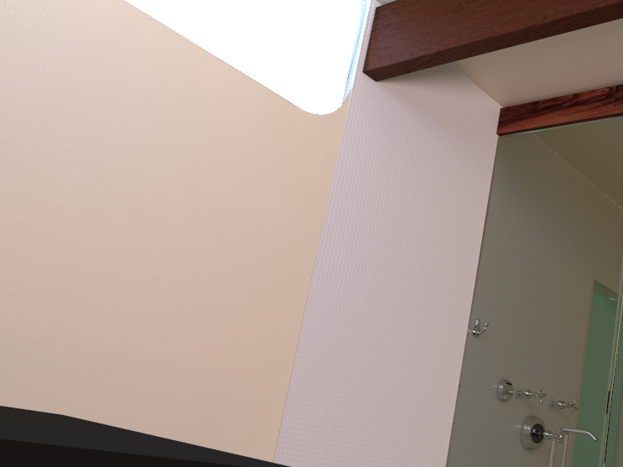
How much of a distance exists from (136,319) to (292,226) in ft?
2.35

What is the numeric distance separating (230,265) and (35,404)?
76cm

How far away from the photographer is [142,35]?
87.8 inches

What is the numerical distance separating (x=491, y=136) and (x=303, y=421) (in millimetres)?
1793

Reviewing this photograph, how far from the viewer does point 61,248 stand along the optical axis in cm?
196

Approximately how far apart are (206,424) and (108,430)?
1.07 metres

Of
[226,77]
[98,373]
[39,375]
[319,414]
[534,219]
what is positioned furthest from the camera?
[534,219]

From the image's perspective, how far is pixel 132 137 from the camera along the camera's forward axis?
216 cm

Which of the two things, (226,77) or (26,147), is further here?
(226,77)

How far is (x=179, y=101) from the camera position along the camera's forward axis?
230cm

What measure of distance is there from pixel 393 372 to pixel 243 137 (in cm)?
116

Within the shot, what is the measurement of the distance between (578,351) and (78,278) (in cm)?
203

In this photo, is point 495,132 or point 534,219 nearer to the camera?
point 534,219

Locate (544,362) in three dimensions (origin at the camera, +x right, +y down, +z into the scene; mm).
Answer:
(974, 540, 3103)

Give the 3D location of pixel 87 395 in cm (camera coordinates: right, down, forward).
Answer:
(-61, 44, 199)

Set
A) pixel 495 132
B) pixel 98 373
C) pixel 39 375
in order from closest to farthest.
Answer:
1. pixel 39 375
2. pixel 98 373
3. pixel 495 132

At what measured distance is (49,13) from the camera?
2016mm

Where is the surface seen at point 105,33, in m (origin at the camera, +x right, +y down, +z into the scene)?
(-0.58, -0.56, 2.14)

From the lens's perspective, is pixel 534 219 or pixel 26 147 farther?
pixel 534 219

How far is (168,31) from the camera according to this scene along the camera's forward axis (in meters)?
2.30

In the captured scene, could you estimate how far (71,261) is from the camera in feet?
6.50

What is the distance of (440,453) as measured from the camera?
3213 mm

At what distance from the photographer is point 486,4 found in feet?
8.75
